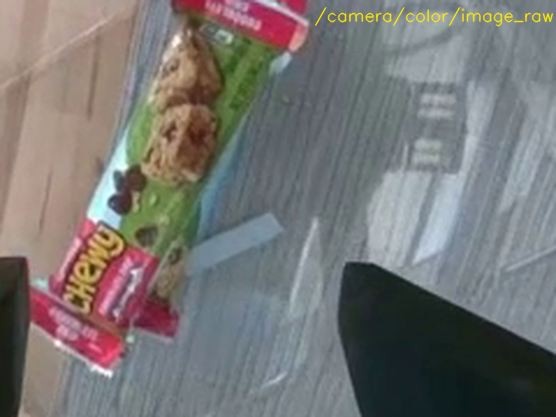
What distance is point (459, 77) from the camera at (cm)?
26.3 centimeters
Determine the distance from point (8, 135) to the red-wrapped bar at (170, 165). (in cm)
8.0 centimeters
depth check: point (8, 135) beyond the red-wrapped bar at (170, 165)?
yep
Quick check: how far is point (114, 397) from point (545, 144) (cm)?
18.0 centimeters
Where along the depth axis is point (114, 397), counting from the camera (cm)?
29.2 centimeters
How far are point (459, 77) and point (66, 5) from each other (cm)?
13.9 centimeters
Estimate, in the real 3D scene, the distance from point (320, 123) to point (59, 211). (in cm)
10.3 centimeters
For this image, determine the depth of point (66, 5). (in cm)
26.3 centimeters
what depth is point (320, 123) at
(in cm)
26.8 centimeters
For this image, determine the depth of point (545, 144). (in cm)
26.7 centimeters
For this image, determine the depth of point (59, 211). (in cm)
27.8 centimeters
